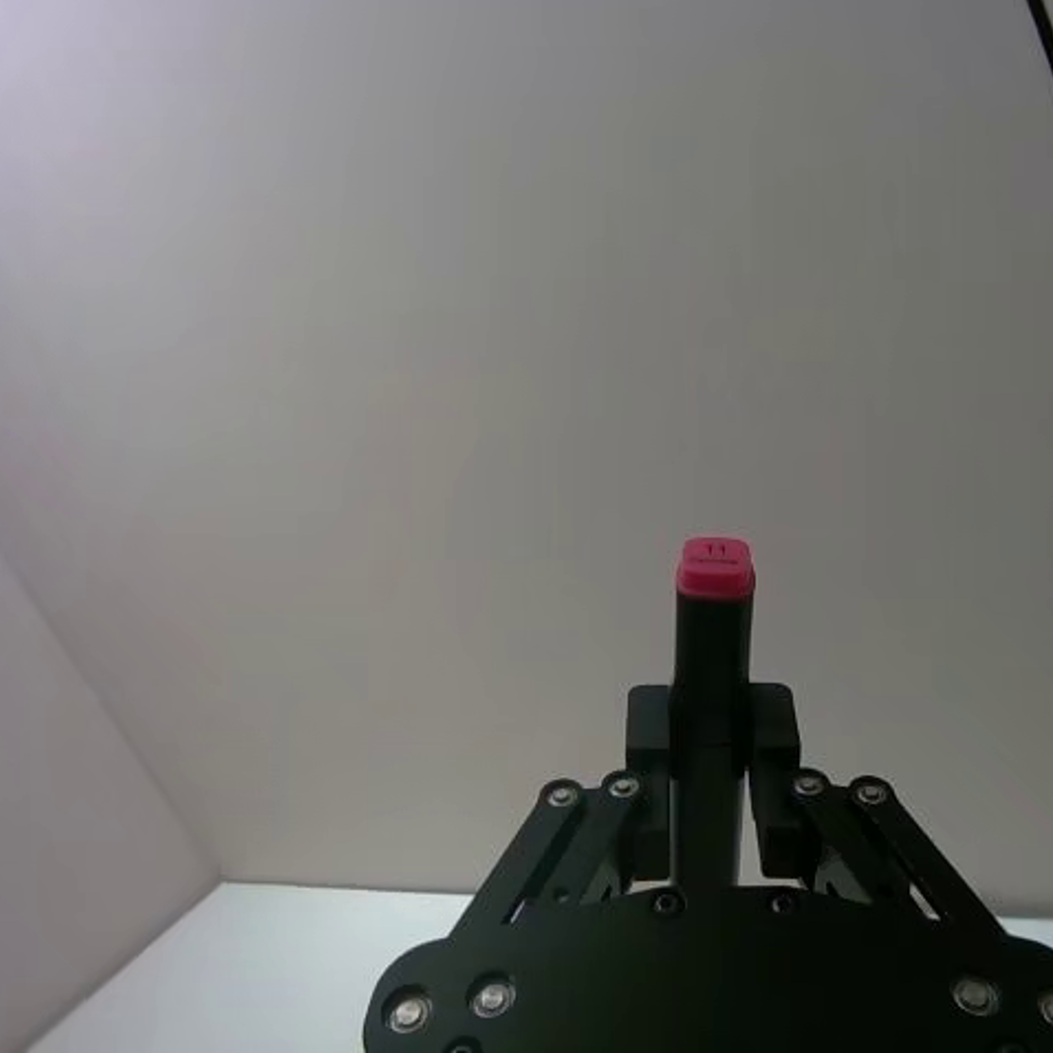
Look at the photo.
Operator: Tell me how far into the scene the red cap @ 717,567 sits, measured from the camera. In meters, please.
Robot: approx. 0.152 meters
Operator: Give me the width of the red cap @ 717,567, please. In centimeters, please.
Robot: approx. 1.3 centimeters
